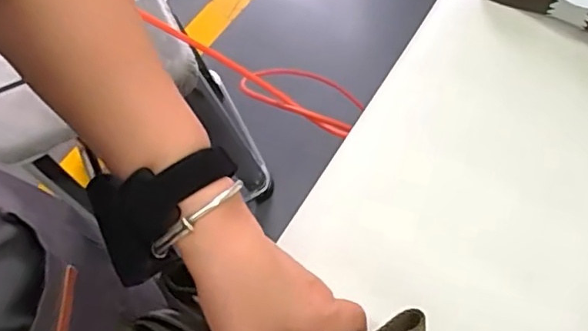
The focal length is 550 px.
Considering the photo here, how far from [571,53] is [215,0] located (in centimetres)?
121.6

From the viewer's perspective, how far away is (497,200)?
449mm

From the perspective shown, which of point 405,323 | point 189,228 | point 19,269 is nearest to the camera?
point 189,228

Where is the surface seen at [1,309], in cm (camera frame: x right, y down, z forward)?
(-18.1, 8.8, 38.1)

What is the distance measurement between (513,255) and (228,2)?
4.271 feet

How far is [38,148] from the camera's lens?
797 mm

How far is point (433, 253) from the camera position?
44.2cm

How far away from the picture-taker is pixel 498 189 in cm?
45.1

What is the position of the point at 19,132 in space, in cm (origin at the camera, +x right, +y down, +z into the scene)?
(-36.2, -4.7, 78.2)

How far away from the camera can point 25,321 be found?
0.390m

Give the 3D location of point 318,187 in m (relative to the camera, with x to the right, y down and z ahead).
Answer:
(0.022, 0.017, 0.458)

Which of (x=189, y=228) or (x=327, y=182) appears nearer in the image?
(x=189, y=228)

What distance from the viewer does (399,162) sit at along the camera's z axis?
459 millimetres

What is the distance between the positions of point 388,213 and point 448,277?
0.225ft

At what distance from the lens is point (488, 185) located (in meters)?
0.452

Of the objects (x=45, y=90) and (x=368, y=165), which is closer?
(x=45, y=90)

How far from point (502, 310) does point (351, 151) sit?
0.566ft

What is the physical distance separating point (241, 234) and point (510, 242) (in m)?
0.238

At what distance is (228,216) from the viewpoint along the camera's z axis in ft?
1.062

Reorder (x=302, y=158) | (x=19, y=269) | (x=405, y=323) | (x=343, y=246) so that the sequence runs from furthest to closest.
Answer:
(x=302, y=158) > (x=343, y=246) > (x=19, y=269) > (x=405, y=323)

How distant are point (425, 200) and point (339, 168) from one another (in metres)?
0.076

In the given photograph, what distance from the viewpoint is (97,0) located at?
0.315 metres

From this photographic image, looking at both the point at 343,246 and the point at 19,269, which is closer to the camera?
the point at 19,269
